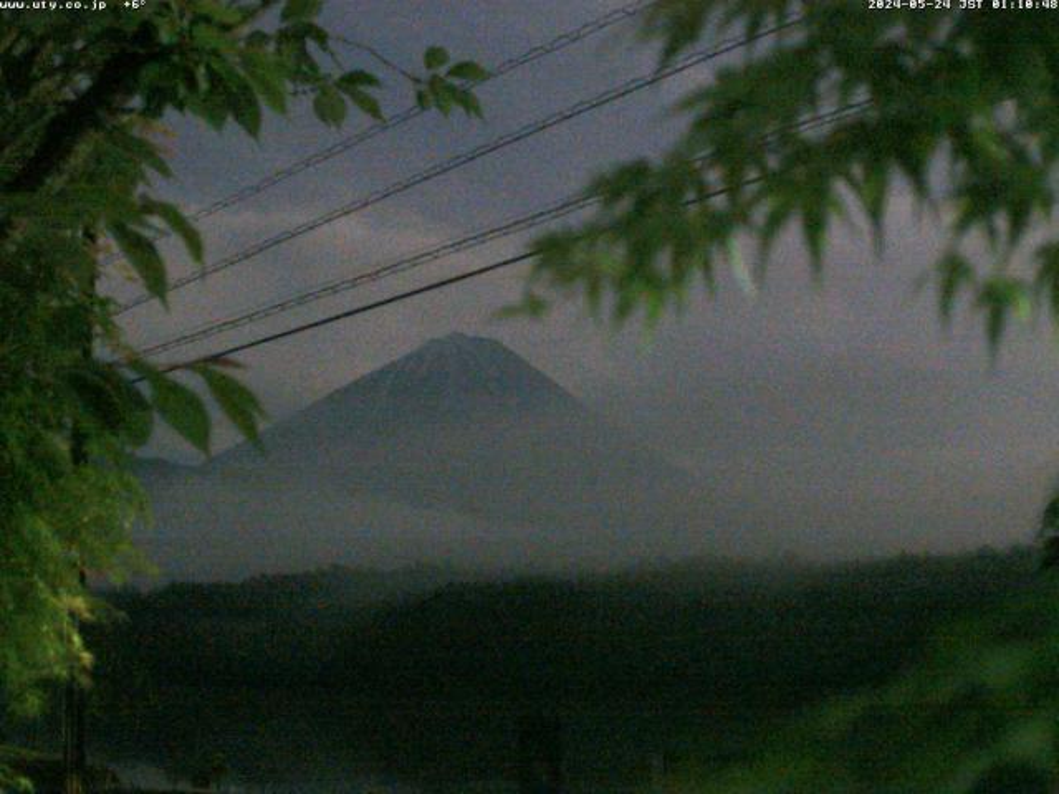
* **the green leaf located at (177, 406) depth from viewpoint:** 132 cm.
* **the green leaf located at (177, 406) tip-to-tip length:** 9 cm.
